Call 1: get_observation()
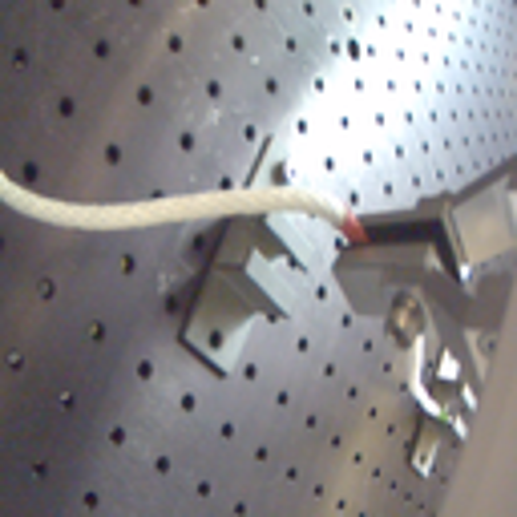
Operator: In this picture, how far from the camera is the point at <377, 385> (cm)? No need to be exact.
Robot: ~27 cm
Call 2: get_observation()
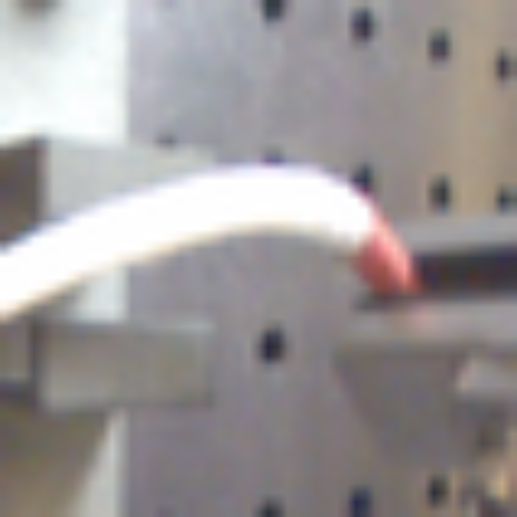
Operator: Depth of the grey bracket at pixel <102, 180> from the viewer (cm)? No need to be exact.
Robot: ~14 cm
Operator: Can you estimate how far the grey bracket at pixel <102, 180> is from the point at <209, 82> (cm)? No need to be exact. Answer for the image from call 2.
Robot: ~5 cm
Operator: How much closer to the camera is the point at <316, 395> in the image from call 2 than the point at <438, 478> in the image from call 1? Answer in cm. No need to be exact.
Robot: 12 cm
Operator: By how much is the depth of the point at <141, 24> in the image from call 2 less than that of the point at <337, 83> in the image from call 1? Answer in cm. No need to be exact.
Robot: 7 cm
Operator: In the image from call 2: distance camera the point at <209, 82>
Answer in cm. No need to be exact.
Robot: ~18 cm
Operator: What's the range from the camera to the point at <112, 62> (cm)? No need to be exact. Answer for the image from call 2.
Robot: ~17 cm
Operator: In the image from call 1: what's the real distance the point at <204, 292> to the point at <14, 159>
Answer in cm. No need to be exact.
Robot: ~9 cm
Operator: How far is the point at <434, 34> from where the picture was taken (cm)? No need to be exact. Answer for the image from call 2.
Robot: ~23 cm
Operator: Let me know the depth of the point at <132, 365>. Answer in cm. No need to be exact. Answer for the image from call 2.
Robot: ~14 cm
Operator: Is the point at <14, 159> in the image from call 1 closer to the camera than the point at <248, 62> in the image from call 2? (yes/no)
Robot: yes
